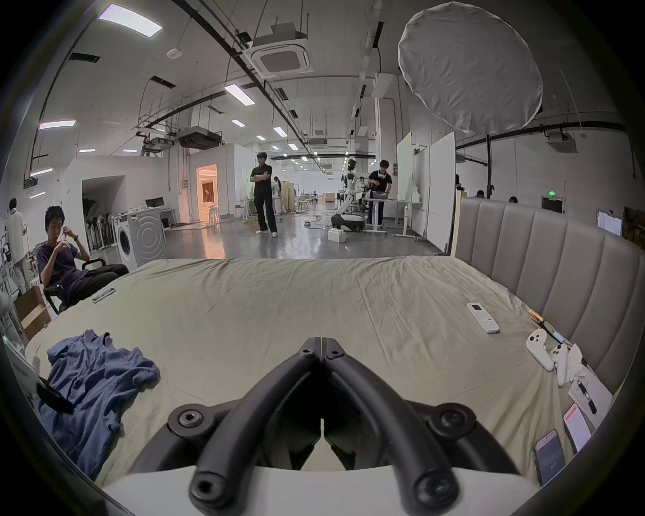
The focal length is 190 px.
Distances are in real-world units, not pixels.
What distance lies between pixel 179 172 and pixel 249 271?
7.606 m

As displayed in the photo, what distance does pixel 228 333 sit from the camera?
0.423 m

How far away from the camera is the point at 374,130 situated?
574.0 centimetres

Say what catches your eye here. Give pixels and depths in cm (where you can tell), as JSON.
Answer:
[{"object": "headboard", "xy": [544, 265]}, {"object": "remote control", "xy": [482, 316], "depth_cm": 41.4}, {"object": "white game controller", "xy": [538, 347]}, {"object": "bed", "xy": [269, 316], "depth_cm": 50.3}]

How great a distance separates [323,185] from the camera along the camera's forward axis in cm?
674.7

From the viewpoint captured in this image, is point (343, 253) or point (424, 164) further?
point (424, 164)

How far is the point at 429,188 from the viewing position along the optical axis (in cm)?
291.3

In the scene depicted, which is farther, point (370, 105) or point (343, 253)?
point (370, 105)

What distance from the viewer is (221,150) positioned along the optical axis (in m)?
5.782

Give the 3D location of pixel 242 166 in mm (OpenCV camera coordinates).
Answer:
(-3077, -3492, 6335)

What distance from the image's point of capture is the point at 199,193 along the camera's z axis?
20.335 feet

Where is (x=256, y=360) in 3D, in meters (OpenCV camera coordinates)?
(-0.139, 0.215, 0.347)

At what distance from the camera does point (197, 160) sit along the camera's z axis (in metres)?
5.773

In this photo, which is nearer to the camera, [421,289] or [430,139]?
[421,289]

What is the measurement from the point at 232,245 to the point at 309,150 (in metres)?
5.419

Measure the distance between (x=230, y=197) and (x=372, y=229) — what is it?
5.224 meters

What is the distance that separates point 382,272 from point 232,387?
687 mm

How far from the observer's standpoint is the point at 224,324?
45.8cm
